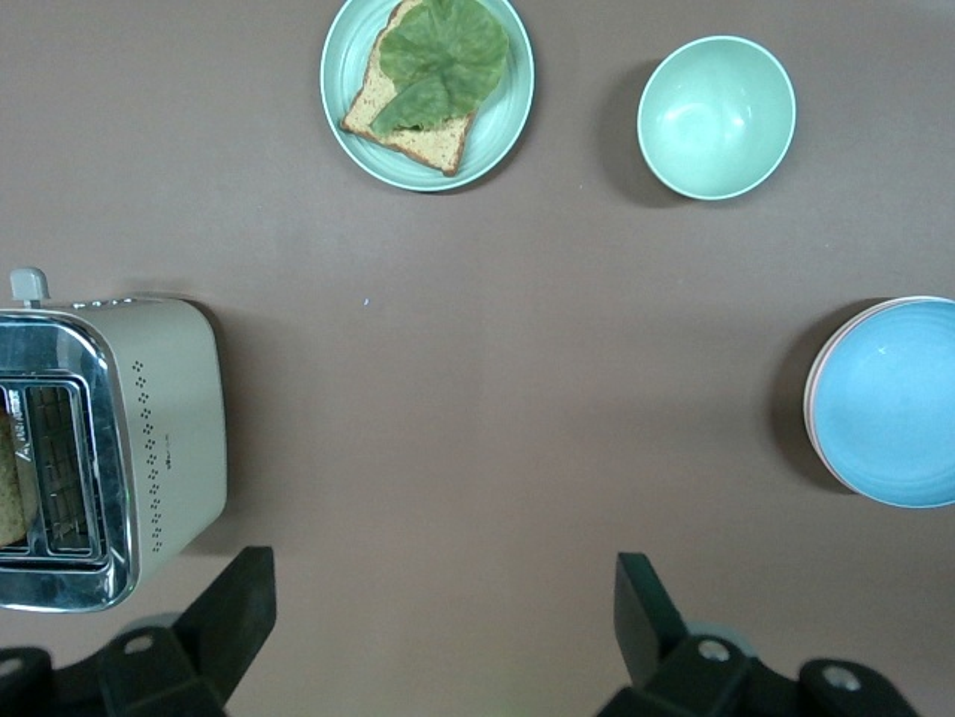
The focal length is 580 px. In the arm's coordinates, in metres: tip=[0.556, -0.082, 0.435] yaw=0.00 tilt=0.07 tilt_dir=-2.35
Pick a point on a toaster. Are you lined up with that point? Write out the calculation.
Toaster: pixel (111, 387)
Where the gripper would land: (493, 366)
Gap right in the picture ≈ -0.288 m
Gap up in the picture ≈ 0.011 m (measured in the arm's xy plane; from this camera angle, the point appears below the landing spot)
Picture right, in the arm's axes = (cos(yaw), sin(yaw)) = (cos(0.00), sin(0.00)) = (1.000, 0.000)
Picture up, in the arm's axes = (-sin(yaw), cos(yaw)) = (0.000, 1.000)
Move = gap right × picture right + gap up × picture up = -0.288 × (1.000, 0.000) + 0.011 × (0.000, 1.000) = (-0.288, 0.011) m
Goal = tip + move = (0.556, -0.082) + (-0.288, 0.011) = (0.268, -0.071) m
Length of the move = √((-0.288)² + 0.011²) = 0.288 m
Lined up (within 0.02 m)? 0.288 ≥ 0.02, so no
